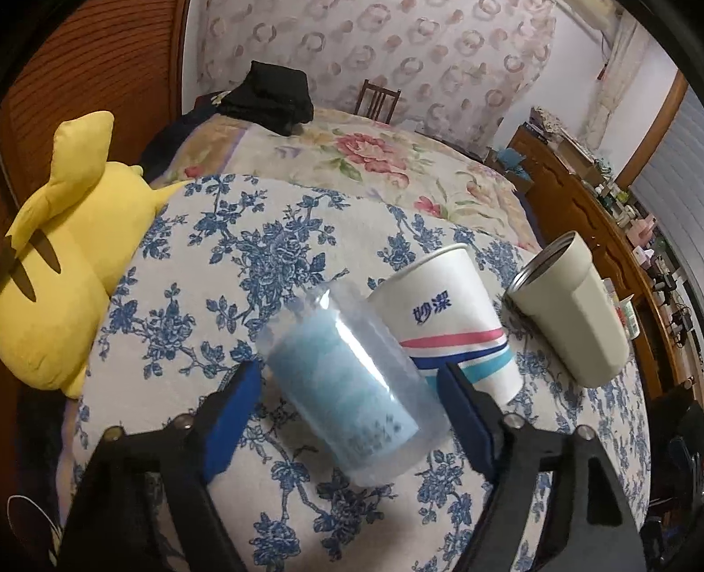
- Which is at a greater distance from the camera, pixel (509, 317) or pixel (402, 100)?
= pixel (402, 100)
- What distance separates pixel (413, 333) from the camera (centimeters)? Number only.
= 13.3
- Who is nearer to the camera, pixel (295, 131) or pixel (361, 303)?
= pixel (361, 303)
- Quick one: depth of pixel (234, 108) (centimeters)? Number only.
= 74.2
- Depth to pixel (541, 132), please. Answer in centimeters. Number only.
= 141.7
